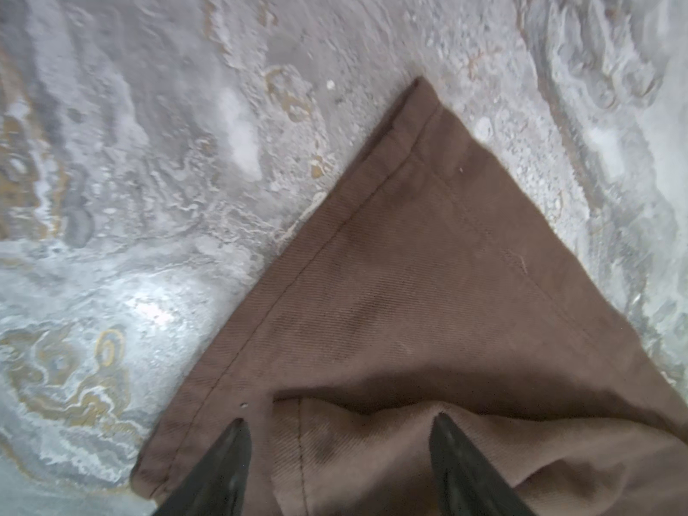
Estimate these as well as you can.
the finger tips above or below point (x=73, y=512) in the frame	above
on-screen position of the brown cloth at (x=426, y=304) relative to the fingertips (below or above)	above
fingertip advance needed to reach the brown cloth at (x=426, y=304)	6.8 cm
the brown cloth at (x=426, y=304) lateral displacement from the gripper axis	4.8 cm to the right
